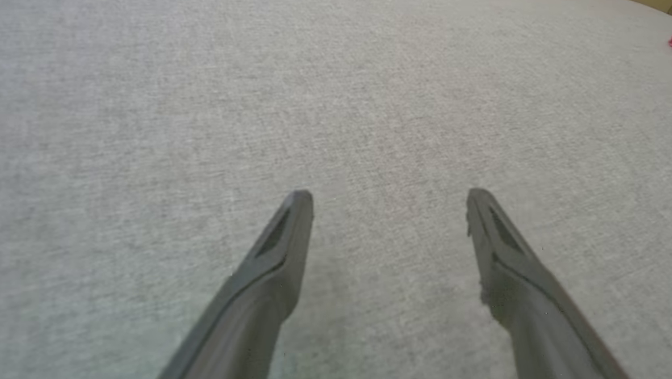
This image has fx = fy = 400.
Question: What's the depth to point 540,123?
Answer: Roughly 171 mm.

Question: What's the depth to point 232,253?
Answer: Roughly 110 mm.

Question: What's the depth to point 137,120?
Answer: Roughly 138 mm.

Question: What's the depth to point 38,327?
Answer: Roughly 93 mm.

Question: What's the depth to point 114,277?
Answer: Roughly 102 mm.

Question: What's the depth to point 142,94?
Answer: Roughly 147 mm.

